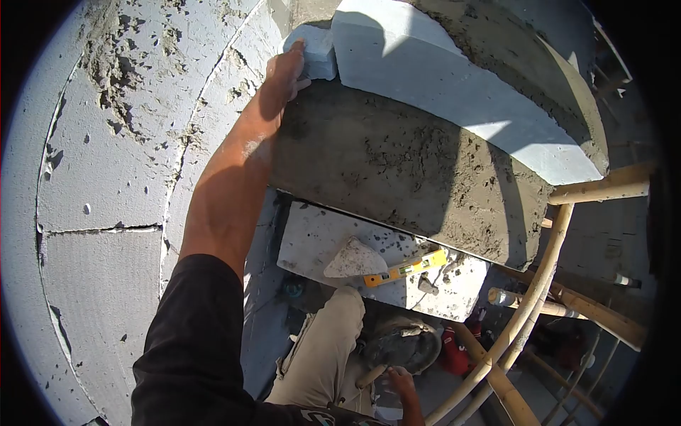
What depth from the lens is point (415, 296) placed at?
21.89 inches

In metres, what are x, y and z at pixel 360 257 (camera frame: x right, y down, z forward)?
(0.065, 0.076, 0.477)

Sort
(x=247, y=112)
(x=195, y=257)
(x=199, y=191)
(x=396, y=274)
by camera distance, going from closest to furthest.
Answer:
(x=195, y=257) → (x=199, y=191) → (x=247, y=112) → (x=396, y=274)

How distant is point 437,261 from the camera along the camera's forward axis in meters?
0.516

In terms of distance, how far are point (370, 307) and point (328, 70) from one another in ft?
2.687

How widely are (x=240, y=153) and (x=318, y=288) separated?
2.352ft

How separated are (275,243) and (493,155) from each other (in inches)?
25.93

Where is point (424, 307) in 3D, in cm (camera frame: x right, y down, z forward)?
(26.6, 24.2, 55.2)

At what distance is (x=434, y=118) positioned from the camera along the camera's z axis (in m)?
0.388

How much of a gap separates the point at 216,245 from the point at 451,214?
409 mm

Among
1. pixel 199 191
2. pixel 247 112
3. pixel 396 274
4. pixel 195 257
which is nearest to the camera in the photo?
pixel 195 257

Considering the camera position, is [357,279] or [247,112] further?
[357,279]

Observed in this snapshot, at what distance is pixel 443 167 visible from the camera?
38.8cm

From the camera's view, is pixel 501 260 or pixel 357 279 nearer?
pixel 501 260

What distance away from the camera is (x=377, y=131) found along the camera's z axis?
403 mm

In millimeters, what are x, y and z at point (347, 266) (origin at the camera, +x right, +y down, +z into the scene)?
(36, 97, 481)

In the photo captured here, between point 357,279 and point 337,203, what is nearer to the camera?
point 337,203

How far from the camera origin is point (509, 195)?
1.203 ft

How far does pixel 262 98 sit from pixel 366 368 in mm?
852

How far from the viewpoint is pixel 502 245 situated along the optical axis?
0.380 m

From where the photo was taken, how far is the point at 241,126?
0.230 metres

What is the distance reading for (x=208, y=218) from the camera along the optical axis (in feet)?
0.623

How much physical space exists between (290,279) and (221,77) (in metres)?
0.772
